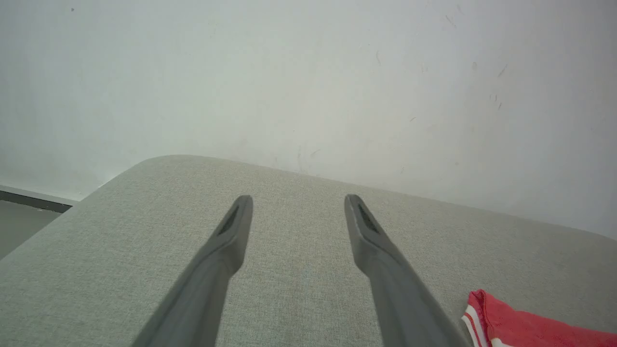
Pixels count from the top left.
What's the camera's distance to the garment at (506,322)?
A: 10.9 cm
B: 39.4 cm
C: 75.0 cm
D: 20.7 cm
D: 20.7 cm
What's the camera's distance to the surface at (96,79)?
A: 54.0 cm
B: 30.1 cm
A: 54.0 cm
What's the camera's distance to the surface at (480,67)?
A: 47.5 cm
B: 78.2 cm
A: 47.5 cm
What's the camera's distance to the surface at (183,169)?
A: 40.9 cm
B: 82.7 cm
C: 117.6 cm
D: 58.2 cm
A: 40.9 cm
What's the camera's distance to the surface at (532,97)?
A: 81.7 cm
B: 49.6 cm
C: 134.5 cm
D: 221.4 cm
B: 49.6 cm
